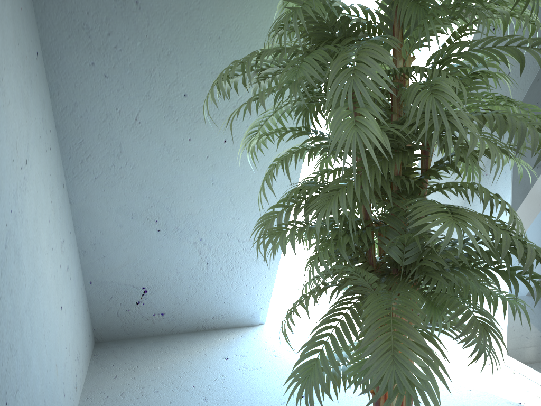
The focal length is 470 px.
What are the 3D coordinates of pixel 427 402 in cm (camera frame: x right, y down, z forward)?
(31, 39, 93)

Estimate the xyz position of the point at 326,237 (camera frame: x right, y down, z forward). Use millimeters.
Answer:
(187, 113, 1556)

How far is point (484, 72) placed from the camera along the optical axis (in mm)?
1315

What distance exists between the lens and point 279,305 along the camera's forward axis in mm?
3543

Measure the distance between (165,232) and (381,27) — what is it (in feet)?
5.25

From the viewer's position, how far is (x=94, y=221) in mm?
2318

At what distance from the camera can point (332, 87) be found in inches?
41.1

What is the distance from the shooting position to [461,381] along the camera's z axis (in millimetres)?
2398

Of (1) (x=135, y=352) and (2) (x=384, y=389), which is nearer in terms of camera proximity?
(2) (x=384, y=389)

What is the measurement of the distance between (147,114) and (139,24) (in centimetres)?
39

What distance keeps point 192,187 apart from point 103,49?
0.78 metres

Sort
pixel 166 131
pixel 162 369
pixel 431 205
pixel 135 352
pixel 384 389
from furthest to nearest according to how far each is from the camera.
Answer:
pixel 135 352, pixel 162 369, pixel 166 131, pixel 431 205, pixel 384 389

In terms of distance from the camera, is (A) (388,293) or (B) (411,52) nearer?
(A) (388,293)

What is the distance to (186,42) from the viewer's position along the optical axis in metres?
1.82

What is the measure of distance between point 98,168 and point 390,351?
1.61 meters

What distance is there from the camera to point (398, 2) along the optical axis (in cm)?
122

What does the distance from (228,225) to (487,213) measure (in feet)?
4.82

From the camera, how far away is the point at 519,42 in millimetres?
2155

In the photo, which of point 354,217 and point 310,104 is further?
point 310,104

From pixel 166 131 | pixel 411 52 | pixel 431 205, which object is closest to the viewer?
pixel 431 205

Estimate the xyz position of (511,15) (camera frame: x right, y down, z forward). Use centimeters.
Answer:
(66, -51, 128)

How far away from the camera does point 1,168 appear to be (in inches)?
46.4

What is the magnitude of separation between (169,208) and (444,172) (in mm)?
1520
